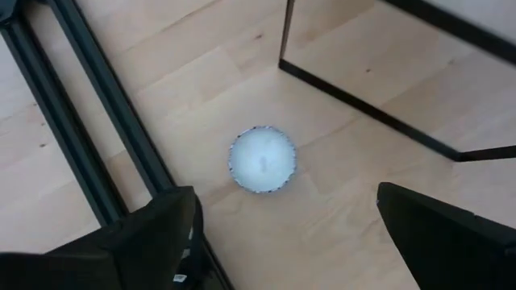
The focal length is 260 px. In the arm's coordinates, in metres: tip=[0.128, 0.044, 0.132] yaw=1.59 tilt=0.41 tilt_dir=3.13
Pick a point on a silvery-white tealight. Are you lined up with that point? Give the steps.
Silvery-white tealight: pixel (261, 159)
Spot straight below the gripper: (271, 179)
Error right in the picture ≈ -0.008 m
Error up in the picture ≈ 0.016 m
Picture right, in the arm's axes = (cos(yaw), sin(yaw)) = (cos(1.59), sin(1.59)) = (-0.019, 1.000)
Picture up, in the arm's axes = (-sin(yaw), cos(yaw)) = (-1.000, -0.019)
Move = error right × picture right + error up × picture up = -0.008 × (-0.019, 1.000) + 0.016 × (-1.000, -0.019) = (-0.016, -0.008) m
Target = tip + move = (0.128, 0.044) + (-0.016, -0.008) = (0.112, 0.036) m
Length of the move = √((-0.016)² + (-0.008)²) = 0.018 m
Lined up (within 0.02 m)? 0.018 < 0.02, so yes
